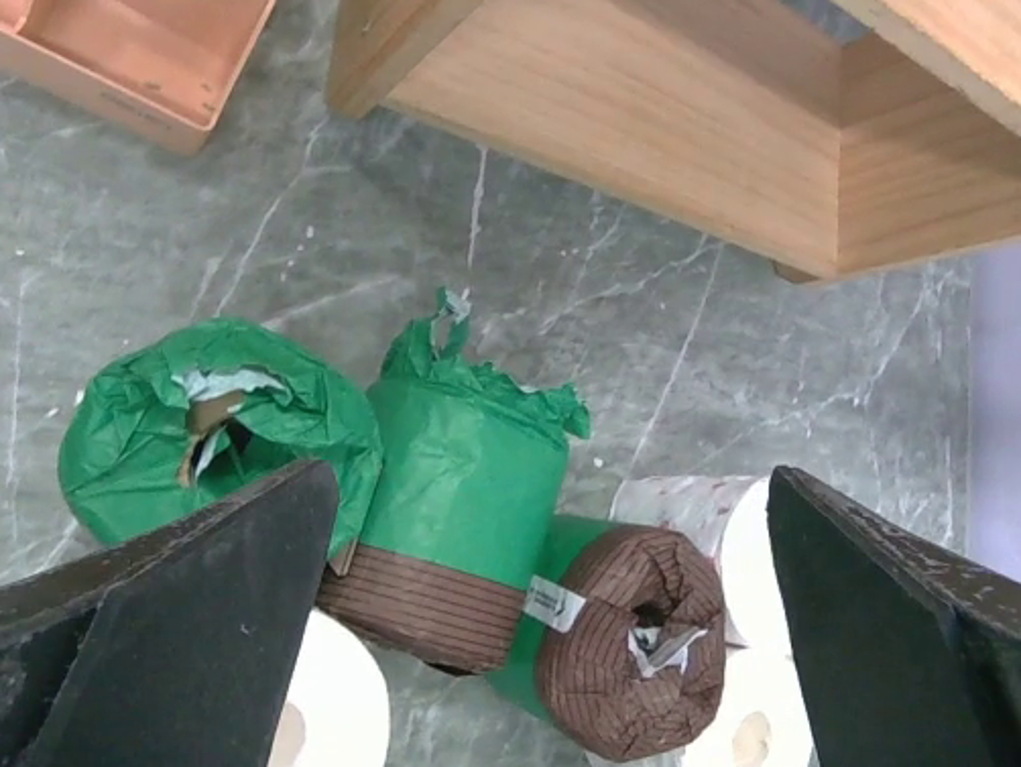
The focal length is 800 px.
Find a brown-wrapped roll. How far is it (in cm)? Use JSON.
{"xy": [643, 580], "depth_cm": 40.7}
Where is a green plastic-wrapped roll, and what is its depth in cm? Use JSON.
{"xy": [200, 414], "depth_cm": 29.1}
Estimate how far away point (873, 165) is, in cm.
60.6
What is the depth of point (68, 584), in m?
0.087
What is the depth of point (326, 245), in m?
0.451
